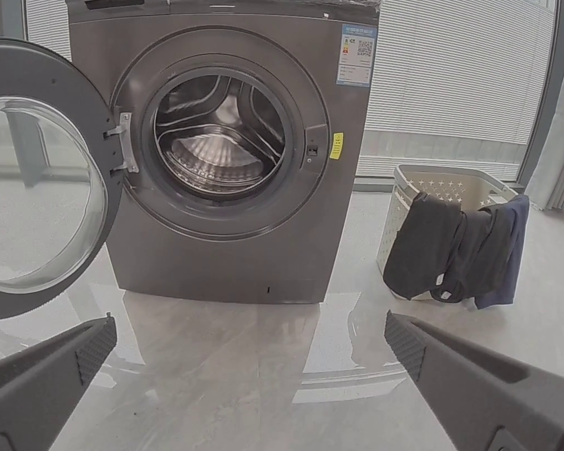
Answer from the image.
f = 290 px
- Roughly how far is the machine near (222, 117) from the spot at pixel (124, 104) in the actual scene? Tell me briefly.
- roughly 31.2 centimeters
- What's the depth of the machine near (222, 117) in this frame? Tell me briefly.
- About 74.6 centimeters.
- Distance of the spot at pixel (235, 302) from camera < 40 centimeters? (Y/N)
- N
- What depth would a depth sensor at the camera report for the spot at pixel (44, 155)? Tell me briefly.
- Approximately 34.0 centimeters.
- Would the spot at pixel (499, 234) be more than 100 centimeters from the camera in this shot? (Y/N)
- N
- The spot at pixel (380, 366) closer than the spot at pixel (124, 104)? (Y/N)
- N
